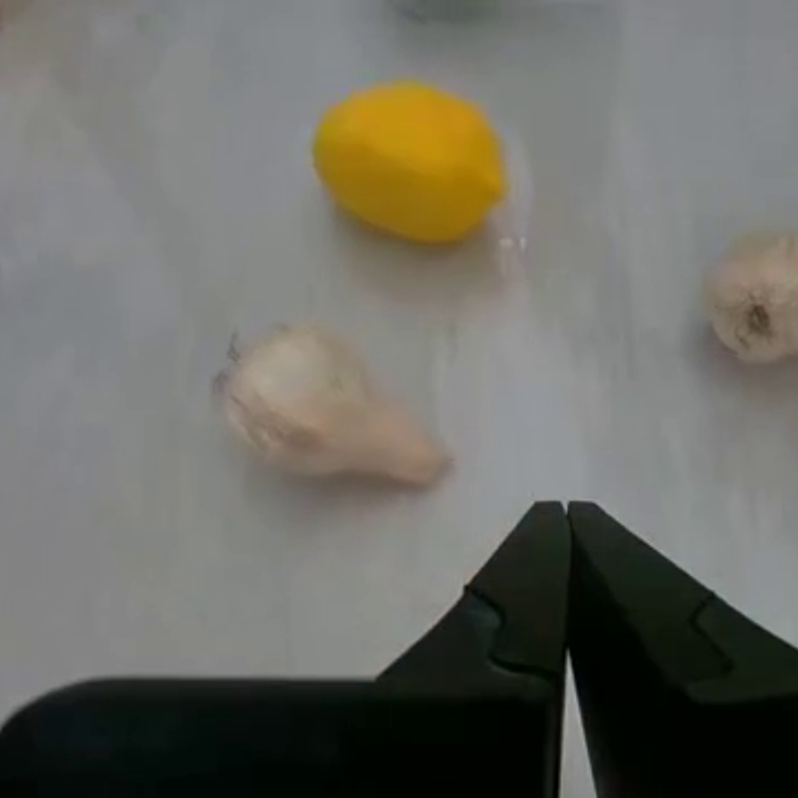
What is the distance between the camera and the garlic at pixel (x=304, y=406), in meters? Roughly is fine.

0.19 m

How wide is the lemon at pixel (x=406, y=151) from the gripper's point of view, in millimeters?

63 mm

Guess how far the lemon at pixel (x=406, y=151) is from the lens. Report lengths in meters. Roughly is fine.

0.23 m

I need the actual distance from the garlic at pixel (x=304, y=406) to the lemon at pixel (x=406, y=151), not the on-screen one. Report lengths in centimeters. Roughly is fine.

9 cm

